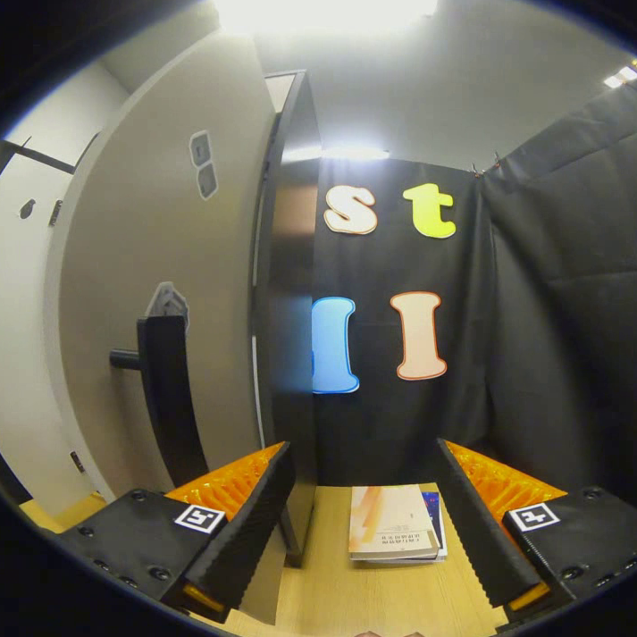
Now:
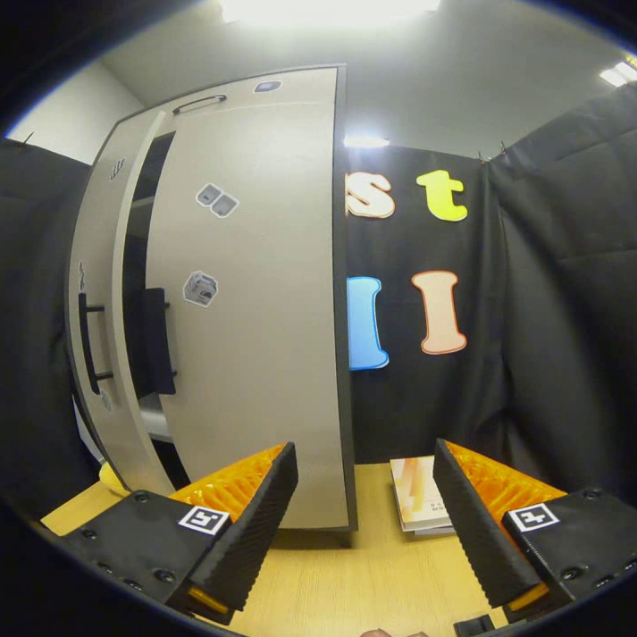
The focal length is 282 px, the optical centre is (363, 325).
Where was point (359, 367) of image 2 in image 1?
[325, 391]
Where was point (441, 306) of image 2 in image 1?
[421, 330]
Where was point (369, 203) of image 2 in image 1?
[349, 218]
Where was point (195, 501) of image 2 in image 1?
on the gripper
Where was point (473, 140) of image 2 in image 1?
[466, 152]
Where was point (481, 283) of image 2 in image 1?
[468, 305]
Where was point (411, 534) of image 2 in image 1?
[359, 562]
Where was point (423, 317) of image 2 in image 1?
[400, 341]
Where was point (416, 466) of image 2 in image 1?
[377, 496]
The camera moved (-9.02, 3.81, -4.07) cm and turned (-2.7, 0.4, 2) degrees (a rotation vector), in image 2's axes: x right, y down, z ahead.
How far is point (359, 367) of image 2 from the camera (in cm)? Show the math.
Match in image 1: (325, 391)
Lens distortion: too large to triangulate
Depth ~ 83.6 cm
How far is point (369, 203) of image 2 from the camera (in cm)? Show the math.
Match in image 1: (349, 218)
Lens distortion: too large to triangulate
Depth ~ 92.9 cm
